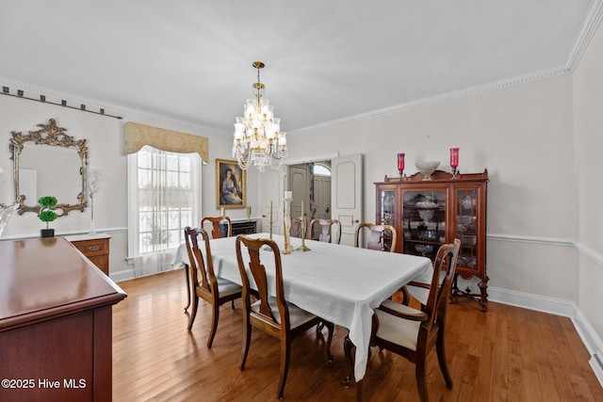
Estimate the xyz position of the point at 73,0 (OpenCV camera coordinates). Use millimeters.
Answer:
(-1567, -1382, 1806)

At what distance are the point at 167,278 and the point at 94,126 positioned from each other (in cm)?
242

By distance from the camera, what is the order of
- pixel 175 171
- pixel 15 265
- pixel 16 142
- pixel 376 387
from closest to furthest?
pixel 15 265
pixel 376 387
pixel 16 142
pixel 175 171

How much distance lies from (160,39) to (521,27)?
9.75 feet

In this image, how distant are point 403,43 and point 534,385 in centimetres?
278

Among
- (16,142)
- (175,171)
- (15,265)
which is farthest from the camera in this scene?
(175,171)

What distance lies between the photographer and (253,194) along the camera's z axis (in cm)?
579

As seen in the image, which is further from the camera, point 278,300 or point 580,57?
point 580,57

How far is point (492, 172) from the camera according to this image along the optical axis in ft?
10.3

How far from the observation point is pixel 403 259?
2.26 meters

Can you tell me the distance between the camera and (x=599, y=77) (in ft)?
6.64

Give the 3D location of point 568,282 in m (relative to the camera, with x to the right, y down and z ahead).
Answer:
(2.83, 0.87, 2.78)

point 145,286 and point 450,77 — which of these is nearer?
point 450,77

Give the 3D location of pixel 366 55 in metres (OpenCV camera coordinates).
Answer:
(0.61, -1.38, 2.49)

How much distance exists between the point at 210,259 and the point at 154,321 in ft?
3.74

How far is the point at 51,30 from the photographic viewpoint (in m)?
2.12

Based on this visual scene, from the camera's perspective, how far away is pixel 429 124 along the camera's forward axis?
11.9 ft

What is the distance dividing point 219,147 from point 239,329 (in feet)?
11.8

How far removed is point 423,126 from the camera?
3658mm

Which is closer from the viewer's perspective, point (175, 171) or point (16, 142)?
point (16, 142)

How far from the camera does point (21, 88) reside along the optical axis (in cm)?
310

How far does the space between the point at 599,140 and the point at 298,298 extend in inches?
103

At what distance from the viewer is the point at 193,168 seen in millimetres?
4777
